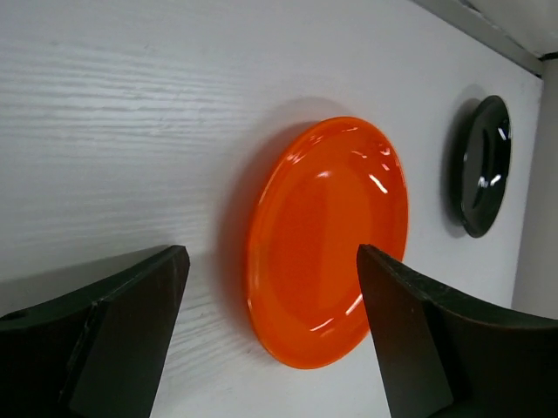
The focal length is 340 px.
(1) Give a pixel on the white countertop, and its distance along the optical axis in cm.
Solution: (132, 104), 13 cm
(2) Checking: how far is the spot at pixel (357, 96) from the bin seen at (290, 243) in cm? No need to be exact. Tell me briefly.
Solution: The camera can't see the bin from here.
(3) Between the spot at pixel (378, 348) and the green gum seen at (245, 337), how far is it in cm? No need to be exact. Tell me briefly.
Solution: I can't spot any green gum.
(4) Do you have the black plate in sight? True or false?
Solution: True.
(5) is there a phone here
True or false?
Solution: False.
